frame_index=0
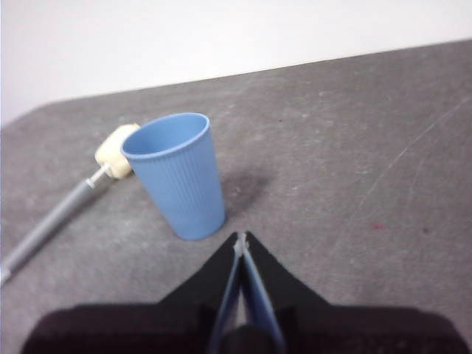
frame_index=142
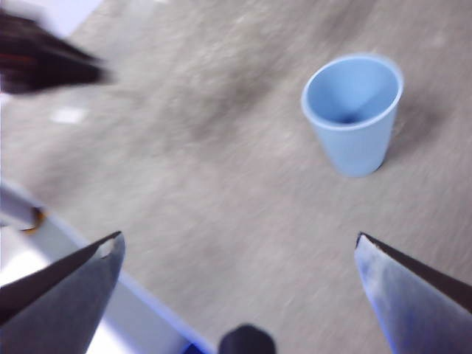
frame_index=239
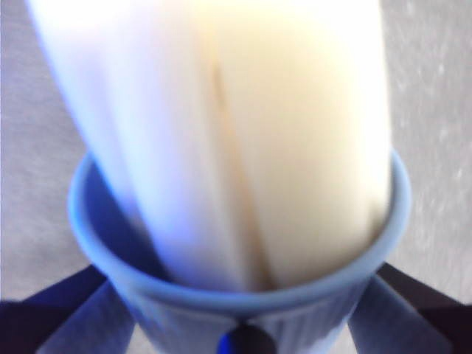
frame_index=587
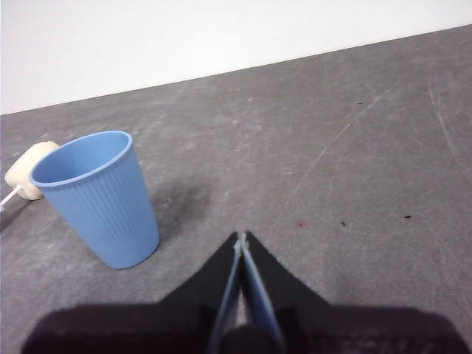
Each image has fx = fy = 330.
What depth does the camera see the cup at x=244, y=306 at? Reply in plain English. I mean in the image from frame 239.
0.058 m.
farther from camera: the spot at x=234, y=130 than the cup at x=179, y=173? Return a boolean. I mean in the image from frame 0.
True
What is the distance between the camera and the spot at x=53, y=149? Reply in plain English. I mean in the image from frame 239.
Approximately 0.156 m.
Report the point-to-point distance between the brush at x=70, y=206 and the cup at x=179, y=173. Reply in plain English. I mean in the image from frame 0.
0.212 m
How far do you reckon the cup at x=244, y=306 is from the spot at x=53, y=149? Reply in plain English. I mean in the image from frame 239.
approx 0.136 m
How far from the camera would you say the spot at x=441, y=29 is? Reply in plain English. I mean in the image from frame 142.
The depth is 0.416 m.
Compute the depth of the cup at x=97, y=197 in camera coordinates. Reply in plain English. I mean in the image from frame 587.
Approximately 0.246 m.
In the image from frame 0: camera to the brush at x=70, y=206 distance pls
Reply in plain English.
0.415 m.
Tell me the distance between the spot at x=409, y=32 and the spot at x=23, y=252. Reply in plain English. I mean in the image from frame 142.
Best guess: 0.610 m.
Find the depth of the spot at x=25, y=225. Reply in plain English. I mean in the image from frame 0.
0.433 m or so.
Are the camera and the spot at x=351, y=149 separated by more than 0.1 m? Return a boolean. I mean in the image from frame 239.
True
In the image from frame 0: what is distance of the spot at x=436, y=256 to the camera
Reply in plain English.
It's 0.250 m away.
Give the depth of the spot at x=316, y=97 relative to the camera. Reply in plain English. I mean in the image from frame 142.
It's about 0.320 m away.
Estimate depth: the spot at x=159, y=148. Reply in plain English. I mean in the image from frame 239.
That's 0.114 m.
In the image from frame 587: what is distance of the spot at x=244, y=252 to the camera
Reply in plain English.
Around 0.101 m.
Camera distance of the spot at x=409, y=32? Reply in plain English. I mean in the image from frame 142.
About 0.432 m.
